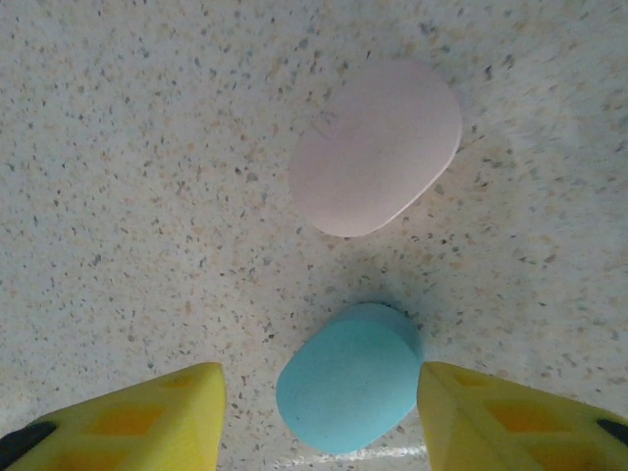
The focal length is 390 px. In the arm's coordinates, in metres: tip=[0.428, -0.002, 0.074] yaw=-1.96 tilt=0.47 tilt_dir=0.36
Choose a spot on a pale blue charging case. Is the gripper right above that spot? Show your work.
Pale blue charging case: pixel (347, 387)
Where the gripper would land: (356, 331)
Offset right in the image ≈ -0.003 m
Offset up in the image ≈ -0.020 m
Image right, in the arm's axes = (cos(yaw), sin(yaw)) = (cos(-1.96), sin(-1.96)) = (-0.379, -0.925)
Image up, in the arm's axes = (-sin(yaw), cos(yaw)) = (0.925, -0.379)
Move = offset right × image right + offset up × image up = -0.003 × (-0.379, -0.925) + (-0.020) × (0.925, -0.379) = (-0.017, 0.010) m
Target = tip + move = (0.428, -0.002) + (-0.017, 0.010) = (0.411, 0.008) m
Distance to move = √((-0.017)² + 0.010²) = 0.01972 m
Lined up (within 0.02 m)? 0.01972 < 0.02, so yes
